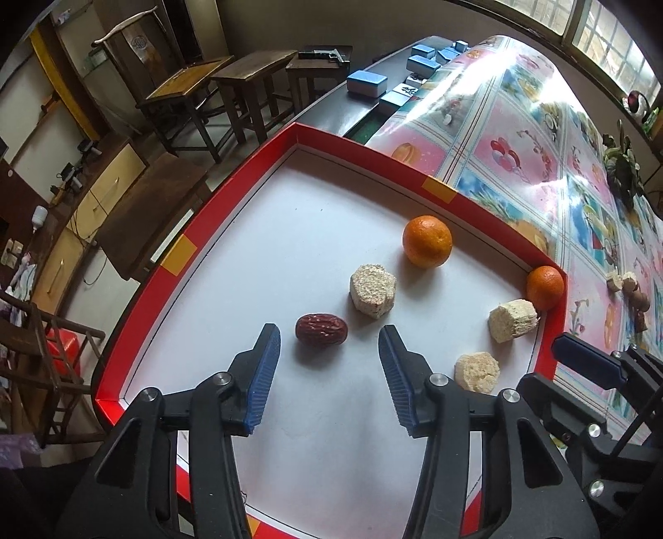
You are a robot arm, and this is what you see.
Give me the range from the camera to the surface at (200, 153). 124.6 centimeters
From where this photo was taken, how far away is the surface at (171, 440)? 6.0 centimeters
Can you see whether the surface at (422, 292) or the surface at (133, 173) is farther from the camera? The surface at (133, 173)
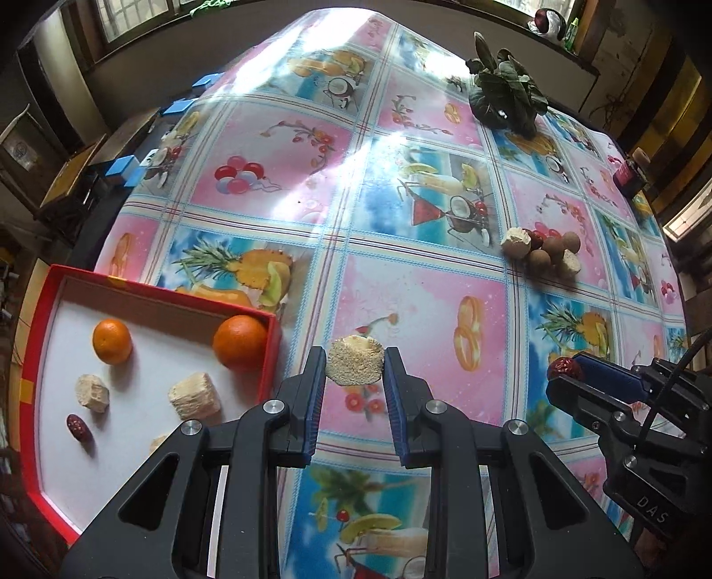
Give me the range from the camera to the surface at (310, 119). 23.7 centimeters
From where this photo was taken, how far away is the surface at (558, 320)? 18.5 centimeters
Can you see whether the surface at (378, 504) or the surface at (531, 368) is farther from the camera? The surface at (531, 368)
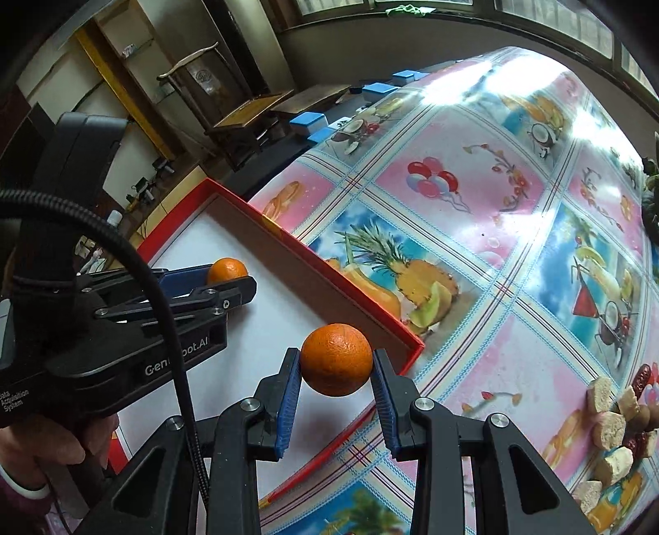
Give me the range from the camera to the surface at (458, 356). 14.1 centimeters
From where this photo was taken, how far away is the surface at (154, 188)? 130.2 centimeters
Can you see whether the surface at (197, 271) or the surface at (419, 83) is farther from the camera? The surface at (419, 83)
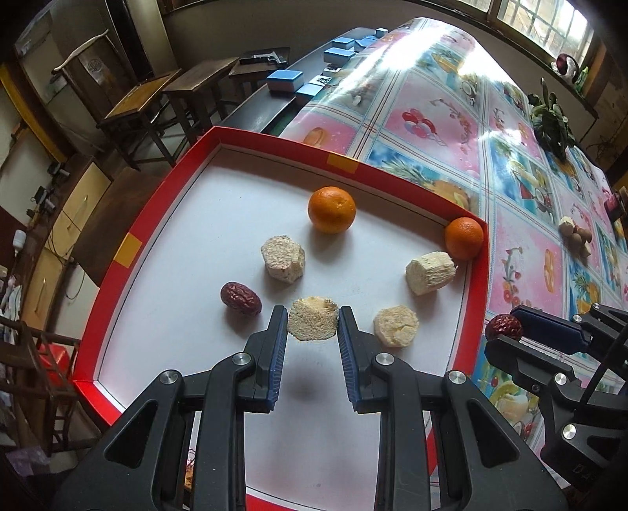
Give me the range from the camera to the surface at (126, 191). 58.4 centimeters
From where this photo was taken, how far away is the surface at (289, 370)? 14.3 centimeters
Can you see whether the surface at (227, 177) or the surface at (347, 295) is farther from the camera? The surface at (227, 177)
